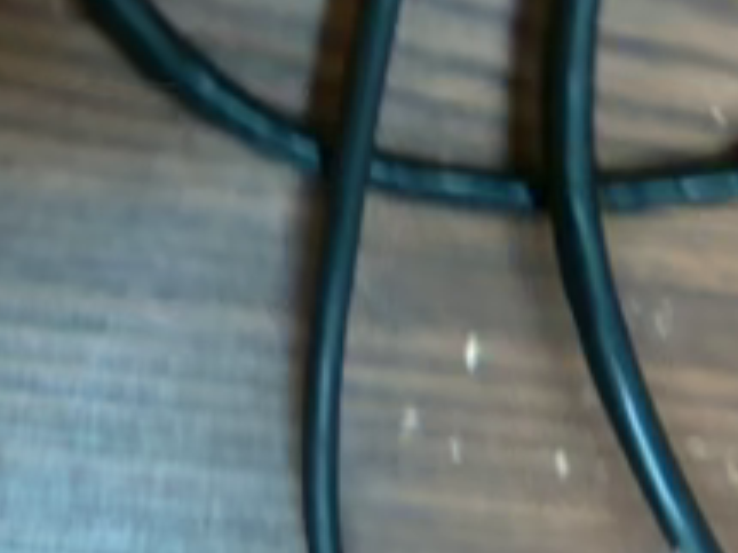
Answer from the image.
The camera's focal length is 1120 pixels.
(1) depth from camera for the spot at x=56, y=506
Solution: Approx. 12.2 cm
(2) Check whether the spot at x=722, y=479 lies at a greater depth than the spot at x=73, y=527.
Solution: Yes
(3) How far away from the viewer does the spot at x=653, y=190 sit?
Solution: Approx. 12.5 cm
(4) Say whether the spot at x=255, y=207 is located less than 20 cm from the camera that shot this.
Solution: Yes
(5) Checking: how far is the spot at x=413, y=486 from my camera right now?
Solution: Approx. 13.4 cm
